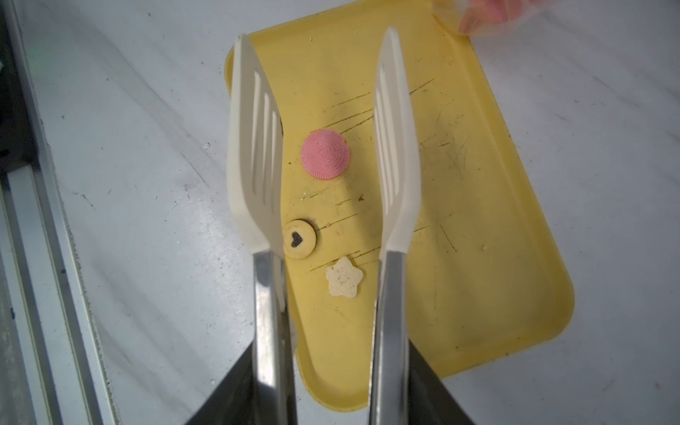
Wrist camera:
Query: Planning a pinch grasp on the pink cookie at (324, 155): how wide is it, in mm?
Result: Somewhere near 42 mm.
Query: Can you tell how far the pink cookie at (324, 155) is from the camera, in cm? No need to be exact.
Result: It's 21 cm away.
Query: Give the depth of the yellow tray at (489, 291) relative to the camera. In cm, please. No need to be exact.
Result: I'd estimate 20 cm.
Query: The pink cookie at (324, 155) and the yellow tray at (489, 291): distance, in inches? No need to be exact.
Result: Around 7 in.
